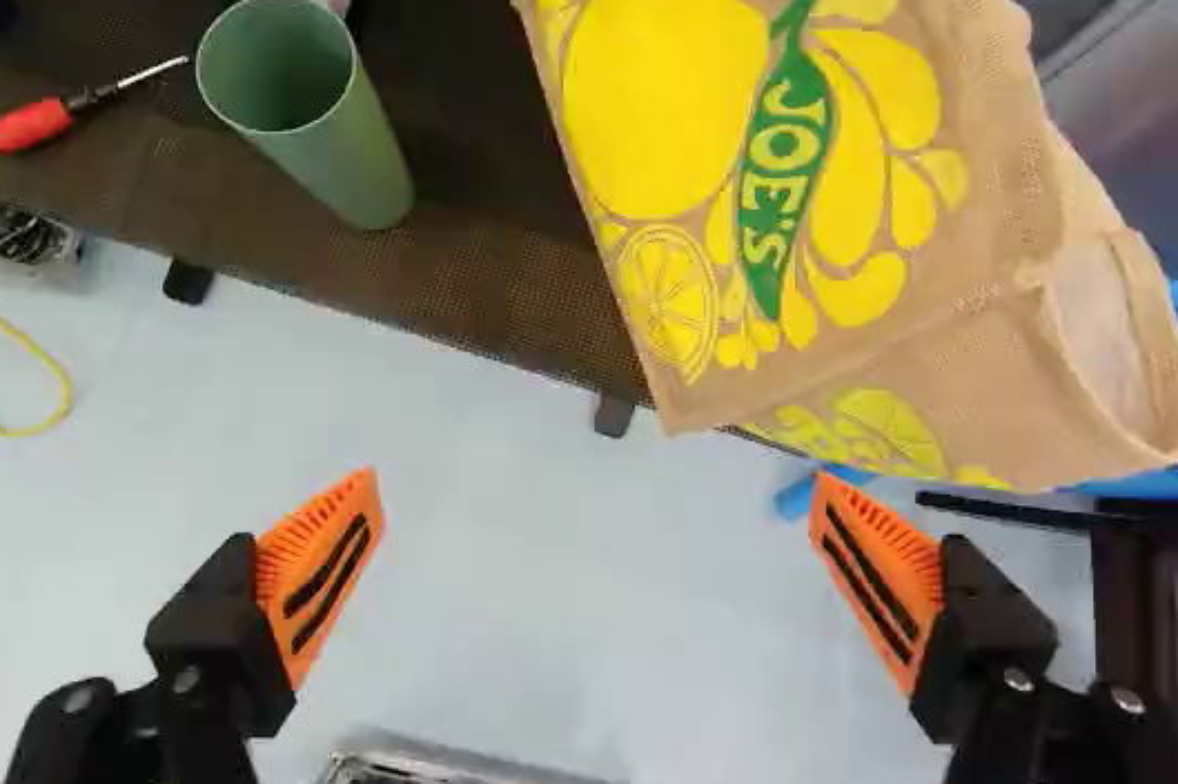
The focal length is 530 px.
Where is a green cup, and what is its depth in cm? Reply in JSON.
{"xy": [281, 74], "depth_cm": 34.5}
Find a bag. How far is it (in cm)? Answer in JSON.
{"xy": [871, 268], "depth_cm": 25.0}
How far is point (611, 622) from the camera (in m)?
1.027
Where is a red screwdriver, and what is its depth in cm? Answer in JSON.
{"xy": [38, 119], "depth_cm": 42.1}
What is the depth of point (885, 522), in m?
0.146
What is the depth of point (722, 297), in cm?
34.1
